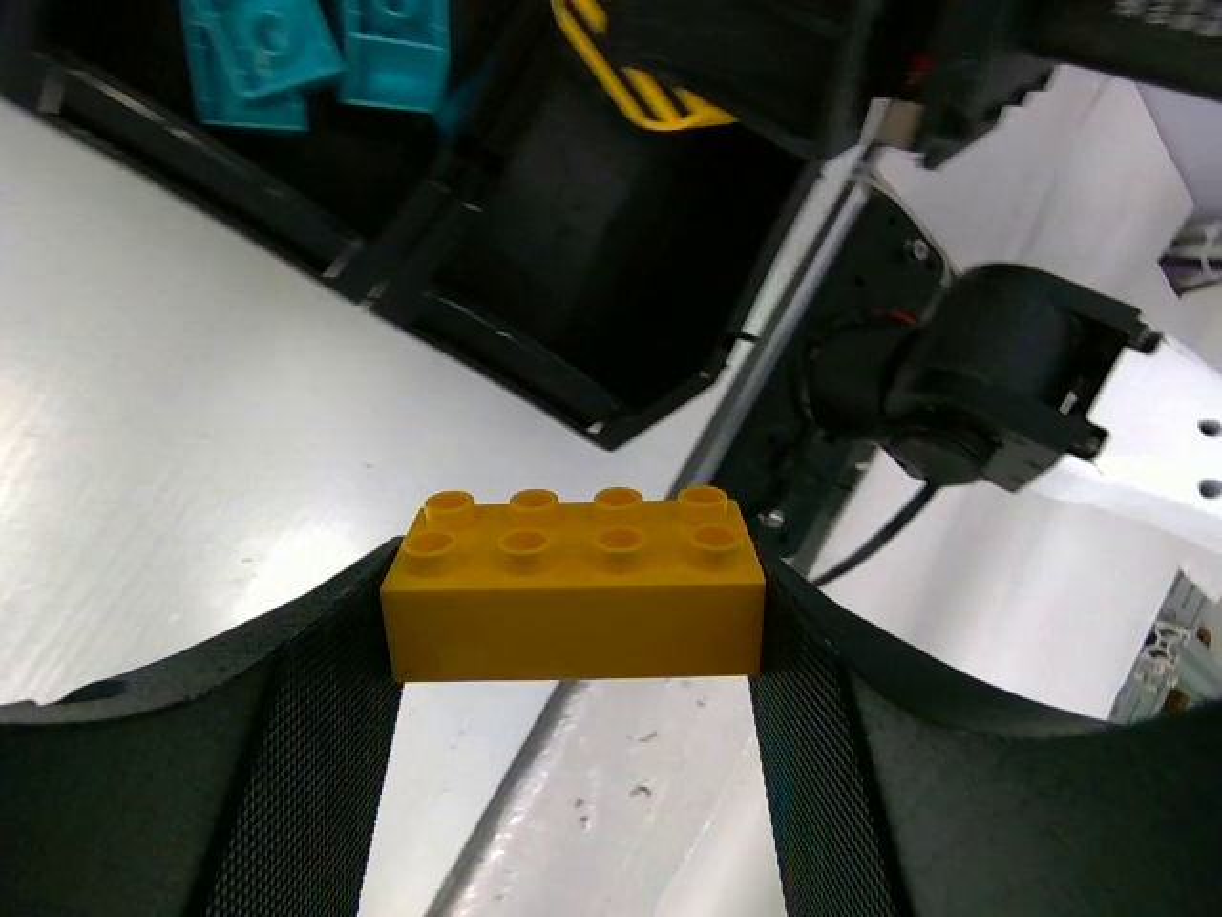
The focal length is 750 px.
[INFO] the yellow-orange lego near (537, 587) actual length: 6.2 cm.
